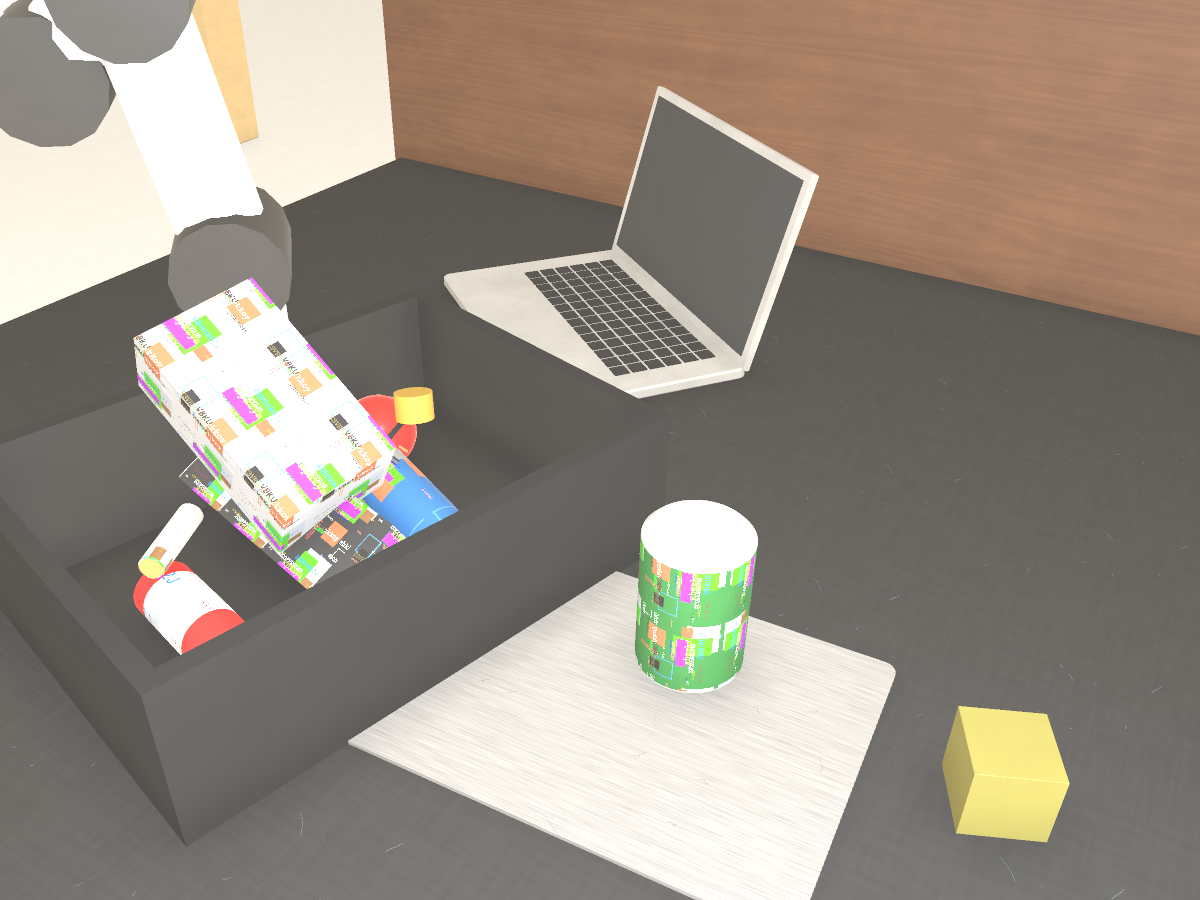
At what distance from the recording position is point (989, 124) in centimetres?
118.4

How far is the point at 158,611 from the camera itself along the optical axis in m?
0.716

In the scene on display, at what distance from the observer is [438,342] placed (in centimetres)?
94.3

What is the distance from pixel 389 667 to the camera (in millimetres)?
670

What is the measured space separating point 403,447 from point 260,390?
0.671 ft

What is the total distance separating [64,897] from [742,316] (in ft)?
2.471

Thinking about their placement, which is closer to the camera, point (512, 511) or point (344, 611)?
point (344, 611)

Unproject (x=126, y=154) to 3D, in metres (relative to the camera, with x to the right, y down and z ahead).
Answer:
(-1.599, -0.998, 3.620)

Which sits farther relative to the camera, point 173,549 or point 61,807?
point 173,549

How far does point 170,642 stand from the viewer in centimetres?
71.2

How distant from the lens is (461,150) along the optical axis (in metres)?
1.567

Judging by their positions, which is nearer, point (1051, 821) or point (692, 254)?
point (1051, 821)

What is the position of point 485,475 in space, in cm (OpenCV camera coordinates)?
(-9.8, 2.2, 91.7)

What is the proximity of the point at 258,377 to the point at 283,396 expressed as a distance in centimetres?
2.1

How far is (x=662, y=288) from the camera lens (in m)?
1.208

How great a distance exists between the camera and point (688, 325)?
1145mm

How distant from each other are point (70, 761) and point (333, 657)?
0.182 meters
